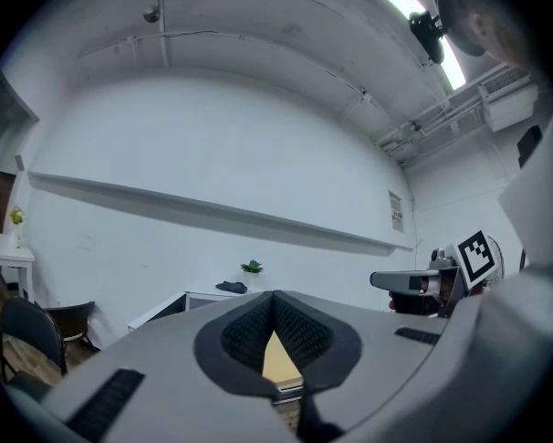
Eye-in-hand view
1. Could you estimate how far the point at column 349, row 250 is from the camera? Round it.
By my estimate, the point at column 349, row 250 is 133 cm from the camera.
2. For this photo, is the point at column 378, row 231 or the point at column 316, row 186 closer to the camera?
Of the point at column 378, row 231 and the point at column 316, row 186, the one in front from the camera's view is the point at column 316, row 186.
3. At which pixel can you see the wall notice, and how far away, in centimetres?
column 397, row 210, 169 cm
